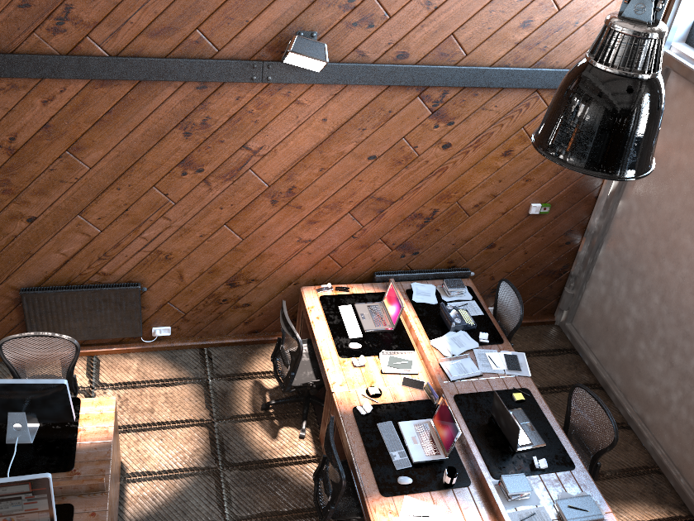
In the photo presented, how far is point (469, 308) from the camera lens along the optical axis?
6937mm

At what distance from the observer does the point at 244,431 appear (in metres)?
6.35

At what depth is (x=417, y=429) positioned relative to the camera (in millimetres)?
5560

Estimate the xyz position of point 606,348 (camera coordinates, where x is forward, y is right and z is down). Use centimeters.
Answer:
(741, 260, 88)

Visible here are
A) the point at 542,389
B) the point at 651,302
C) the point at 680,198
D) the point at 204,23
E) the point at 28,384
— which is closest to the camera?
the point at 28,384

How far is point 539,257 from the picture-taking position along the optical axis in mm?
7569

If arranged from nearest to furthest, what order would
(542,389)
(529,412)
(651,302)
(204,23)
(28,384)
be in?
(28,384), (204,23), (529,412), (651,302), (542,389)

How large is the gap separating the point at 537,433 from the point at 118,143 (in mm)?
3989

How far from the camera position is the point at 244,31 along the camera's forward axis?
17.9ft

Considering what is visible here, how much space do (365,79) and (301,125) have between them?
64cm

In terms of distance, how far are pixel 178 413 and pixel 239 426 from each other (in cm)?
55

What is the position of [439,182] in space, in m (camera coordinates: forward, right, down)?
(6.71, 0.84, -0.71)

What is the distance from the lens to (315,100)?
19.5 ft

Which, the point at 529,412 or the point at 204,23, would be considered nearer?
the point at 204,23

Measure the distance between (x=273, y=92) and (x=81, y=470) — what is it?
3139 mm

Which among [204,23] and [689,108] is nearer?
[204,23]

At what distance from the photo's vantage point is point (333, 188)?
6476 millimetres

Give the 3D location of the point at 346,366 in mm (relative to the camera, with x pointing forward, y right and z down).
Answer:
(6092, -4, 882)

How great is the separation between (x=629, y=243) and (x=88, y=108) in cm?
496

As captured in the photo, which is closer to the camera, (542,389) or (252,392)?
(252,392)

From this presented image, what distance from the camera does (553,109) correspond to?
2586 millimetres

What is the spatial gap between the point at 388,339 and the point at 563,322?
8.40 feet

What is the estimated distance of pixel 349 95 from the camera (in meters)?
5.98
